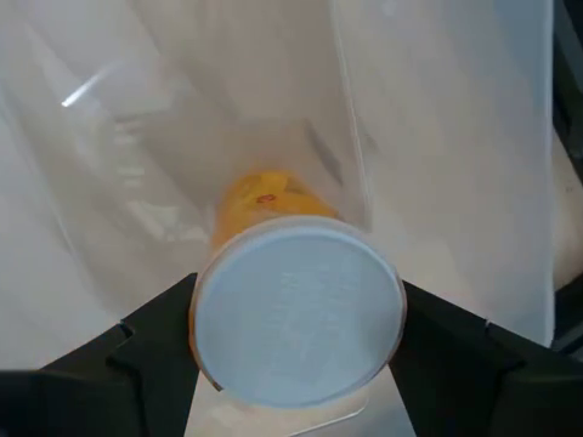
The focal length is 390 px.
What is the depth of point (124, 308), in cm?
16.8
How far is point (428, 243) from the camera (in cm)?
17.5
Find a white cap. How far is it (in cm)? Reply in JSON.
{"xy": [300, 305], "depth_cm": 7.9}
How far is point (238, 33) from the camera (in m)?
0.137
